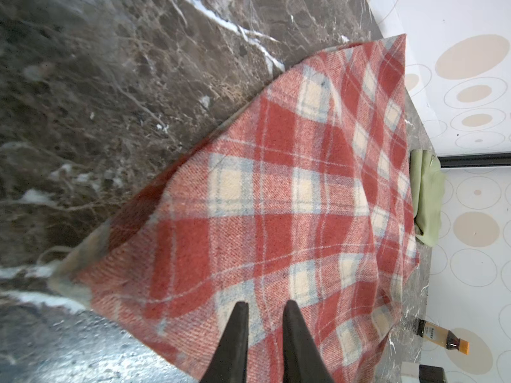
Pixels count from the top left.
Operator: How far sideways must you move the gripper to be aligned with the plaid cloth at 277,218 (millimeters)? Use signs: + is right.
Robot: 13
Operator: How much reach is still needed along the approach axis to get level with the plaid cloth at 277,218 (millimeters)?
Robot: 102
